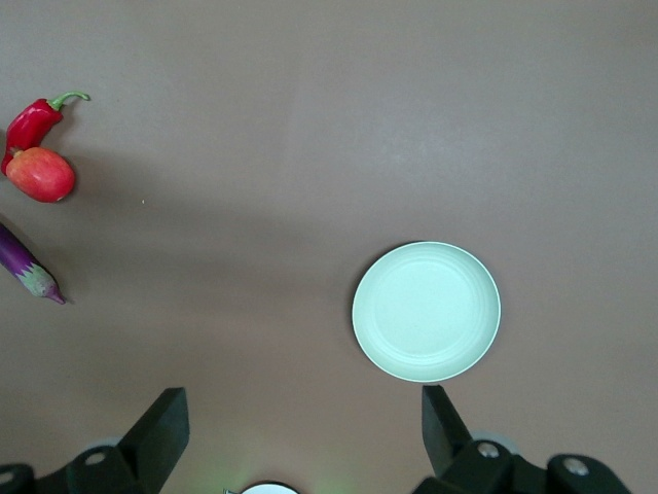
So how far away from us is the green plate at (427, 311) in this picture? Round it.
approx. 62 centimetres
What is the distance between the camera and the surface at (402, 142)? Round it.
approx. 59 centimetres
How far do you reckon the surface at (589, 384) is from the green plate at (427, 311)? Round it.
approx. 30 centimetres
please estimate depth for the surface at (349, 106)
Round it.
approx. 58 centimetres
